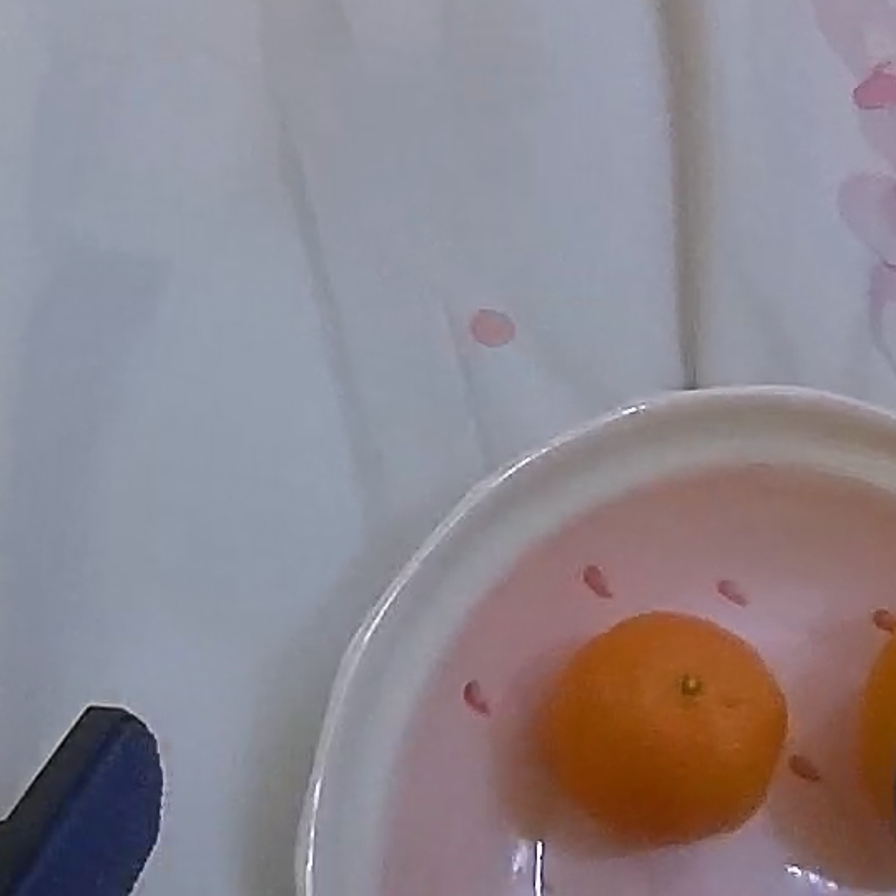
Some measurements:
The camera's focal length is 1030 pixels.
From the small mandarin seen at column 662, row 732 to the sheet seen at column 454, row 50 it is 18.8 centimeters.
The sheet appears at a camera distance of 26.5 centimeters.
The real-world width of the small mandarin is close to 4.6 centimeters.
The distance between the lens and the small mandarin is 17.7 centimeters.
